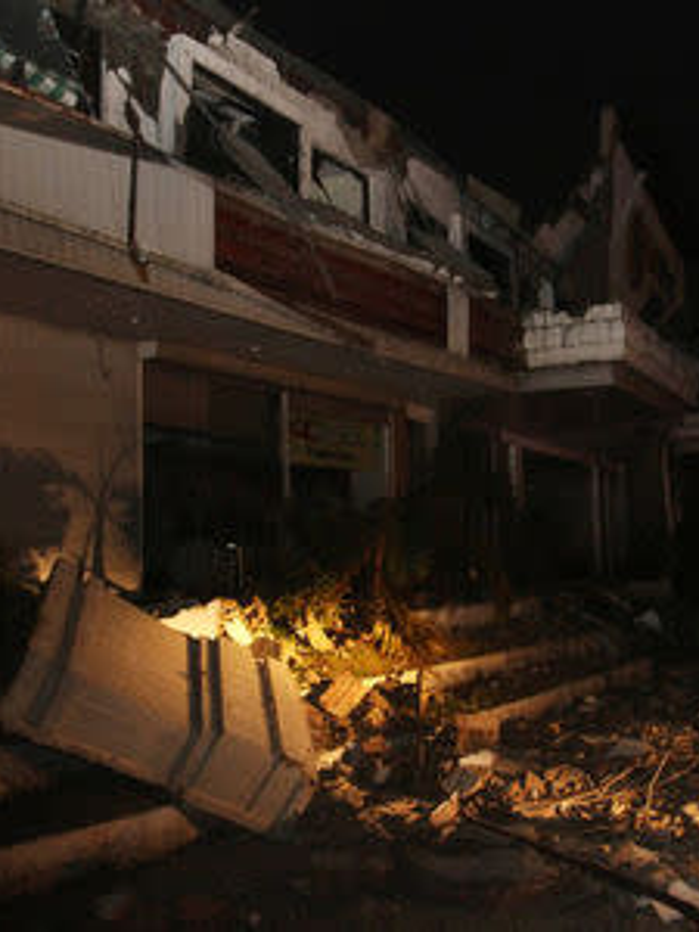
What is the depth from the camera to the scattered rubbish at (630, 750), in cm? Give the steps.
Opposite edges: (609, 749), (652, 749)
Physical size across the view: about 31.1 cm
Size in pixels = 652 - 609 = 43 px
Focal length: about 1020 px
Depth = focal length * physical size / size in pixels = 1020 * 31.1 / 43 = 737.7 cm
